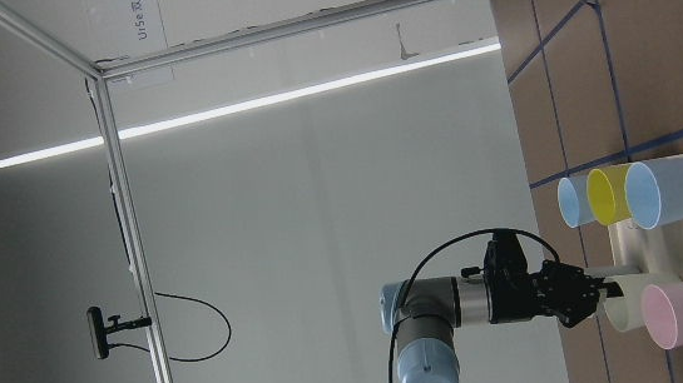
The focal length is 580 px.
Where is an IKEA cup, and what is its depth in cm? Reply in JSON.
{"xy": [667, 189], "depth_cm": 61.4}
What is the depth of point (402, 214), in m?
2.240
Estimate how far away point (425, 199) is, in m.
2.228
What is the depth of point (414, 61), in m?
2.189
